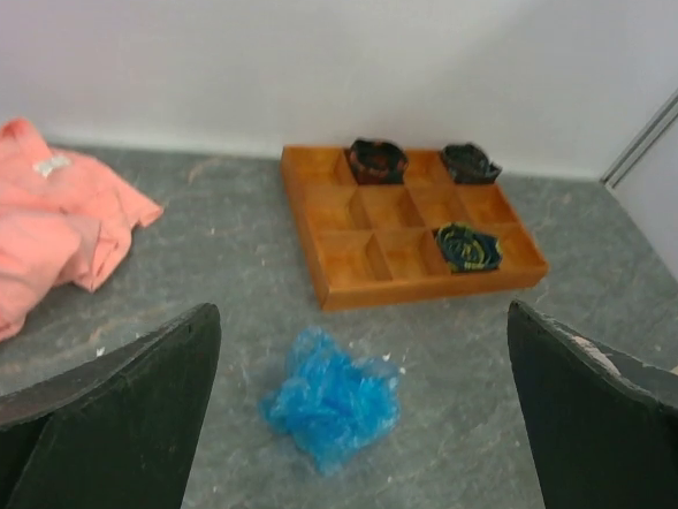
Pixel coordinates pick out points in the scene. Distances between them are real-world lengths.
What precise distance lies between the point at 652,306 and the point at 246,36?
74.9 centimetres

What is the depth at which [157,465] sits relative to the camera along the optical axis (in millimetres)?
106

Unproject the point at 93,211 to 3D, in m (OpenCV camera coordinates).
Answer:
(-0.289, -0.051, 0.602)

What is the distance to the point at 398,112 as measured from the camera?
31.09 inches

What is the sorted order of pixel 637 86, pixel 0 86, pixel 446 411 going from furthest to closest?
pixel 637 86 > pixel 0 86 > pixel 446 411

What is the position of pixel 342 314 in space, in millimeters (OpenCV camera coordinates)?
(5, 76, 626)

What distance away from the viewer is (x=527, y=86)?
79.8 cm

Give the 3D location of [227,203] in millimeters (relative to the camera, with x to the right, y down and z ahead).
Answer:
(-152, -70, 693)

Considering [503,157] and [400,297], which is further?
[503,157]

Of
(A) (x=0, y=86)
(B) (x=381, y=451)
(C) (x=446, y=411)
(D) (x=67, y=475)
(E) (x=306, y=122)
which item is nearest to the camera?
(D) (x=67, y=475)

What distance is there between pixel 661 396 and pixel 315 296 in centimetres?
56.4

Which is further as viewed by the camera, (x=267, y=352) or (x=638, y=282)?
(x=638, y=282)

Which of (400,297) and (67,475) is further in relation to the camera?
(400,297)

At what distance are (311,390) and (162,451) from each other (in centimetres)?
36.4

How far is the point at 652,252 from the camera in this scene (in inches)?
34.82

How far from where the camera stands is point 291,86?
71.7 centimetres

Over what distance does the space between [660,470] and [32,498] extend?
87mm

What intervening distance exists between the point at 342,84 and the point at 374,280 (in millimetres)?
295

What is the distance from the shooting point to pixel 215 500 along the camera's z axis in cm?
46.3

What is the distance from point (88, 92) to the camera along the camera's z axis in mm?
667

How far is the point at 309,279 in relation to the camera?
2.124 ft

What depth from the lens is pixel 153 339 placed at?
114 mm

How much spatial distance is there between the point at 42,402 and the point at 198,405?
54mm
